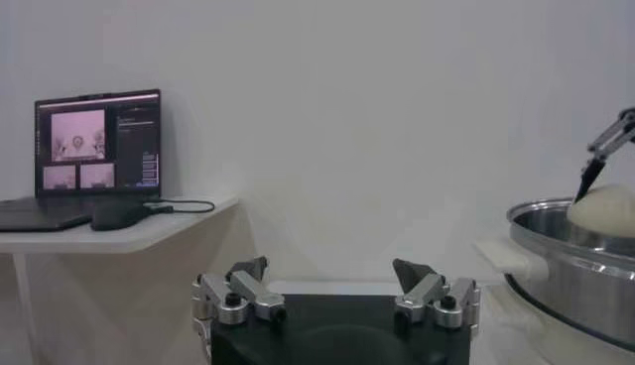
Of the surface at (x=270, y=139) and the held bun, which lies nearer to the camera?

Going with the held bun.

